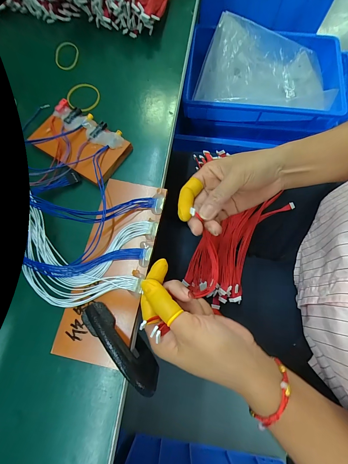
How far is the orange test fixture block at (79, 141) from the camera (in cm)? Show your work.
Edge pixels: (45, 120), (119, 165)
Real span ~ 11.3 cm
Apparent span = sqrt((119 - 45)**2 + (165 - 120)**2) = 87 px
Focal length ~ 240 px
Depth = focal length * real span / apparent span = 240 * 11.3 / 87 = 31.2 cm
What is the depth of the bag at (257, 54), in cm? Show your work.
Edge pixels: (206, 54), (336, 97)
Real span ~ 39.3 cm
Apparent span = sqrt((336 - 206)**2 + (97 - 54)**2) = 137 px
Depth = focal length * real span / apparent span = 240 * 39.3 / 137 = 68.8 cm
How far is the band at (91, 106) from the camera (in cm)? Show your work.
Edge pixels: (66, 98), (100, 98)
Real span ~ 5.0 cm
Apparent span = 100 - 66 = 34 px
Depth = focal length * real span / apparent span = 240 * 5.0 / 34 = 35.3 cm
